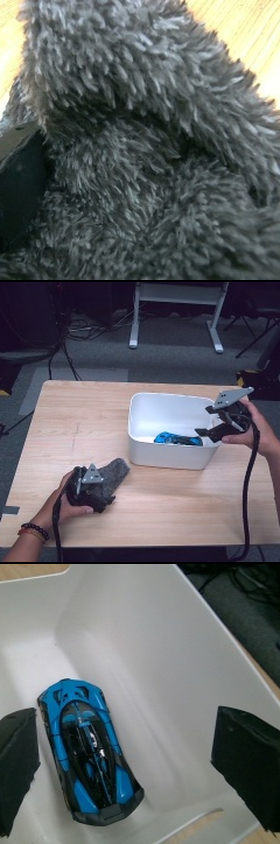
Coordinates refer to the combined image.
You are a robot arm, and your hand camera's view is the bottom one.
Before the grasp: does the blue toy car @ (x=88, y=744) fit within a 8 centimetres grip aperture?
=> yes
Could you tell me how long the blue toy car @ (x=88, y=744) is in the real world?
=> 13.6 centimetres
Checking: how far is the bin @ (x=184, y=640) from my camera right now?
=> 22.3 centimetres
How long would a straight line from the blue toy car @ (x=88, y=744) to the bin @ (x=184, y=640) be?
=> 12.4 centimetres
